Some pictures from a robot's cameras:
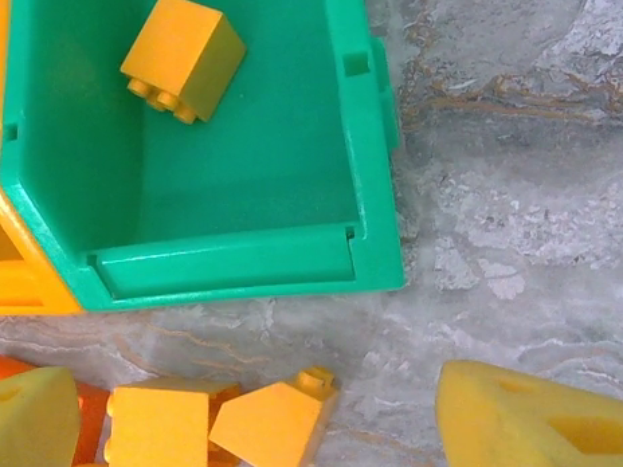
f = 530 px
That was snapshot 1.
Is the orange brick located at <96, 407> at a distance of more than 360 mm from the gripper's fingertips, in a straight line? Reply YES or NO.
NO
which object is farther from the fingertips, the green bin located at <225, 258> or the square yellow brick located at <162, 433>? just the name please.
the square yellow brick
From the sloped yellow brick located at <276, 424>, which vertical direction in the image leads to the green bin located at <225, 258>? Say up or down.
up
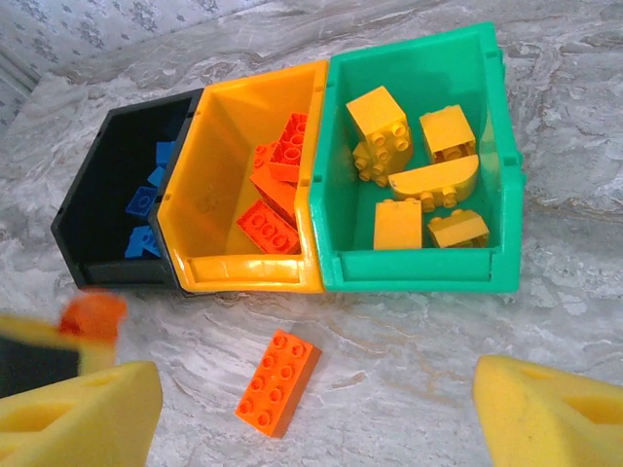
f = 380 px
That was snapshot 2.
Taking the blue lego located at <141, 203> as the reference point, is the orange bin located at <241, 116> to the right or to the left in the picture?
right
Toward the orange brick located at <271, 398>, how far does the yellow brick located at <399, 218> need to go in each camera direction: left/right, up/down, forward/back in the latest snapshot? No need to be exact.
left: 87 mm, down: 119 mm, back: 15 mm
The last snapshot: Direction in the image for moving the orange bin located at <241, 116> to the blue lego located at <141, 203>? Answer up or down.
down
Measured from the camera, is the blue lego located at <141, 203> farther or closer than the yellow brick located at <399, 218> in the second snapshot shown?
farther
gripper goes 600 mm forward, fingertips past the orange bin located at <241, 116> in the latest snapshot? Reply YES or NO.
YES
